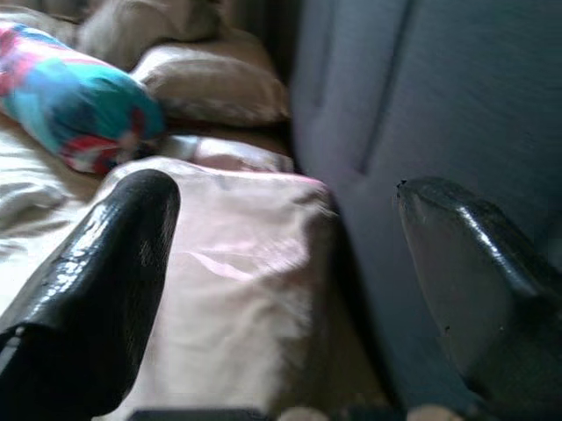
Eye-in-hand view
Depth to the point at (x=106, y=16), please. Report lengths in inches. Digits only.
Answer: 37.6
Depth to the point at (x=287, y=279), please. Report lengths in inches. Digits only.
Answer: 14.7
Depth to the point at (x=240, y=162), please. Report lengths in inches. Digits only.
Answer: 29.3
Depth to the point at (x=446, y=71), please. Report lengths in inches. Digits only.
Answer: 12.2
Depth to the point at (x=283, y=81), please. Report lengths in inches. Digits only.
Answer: 38.2
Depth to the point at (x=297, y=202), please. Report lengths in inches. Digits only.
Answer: 19.8
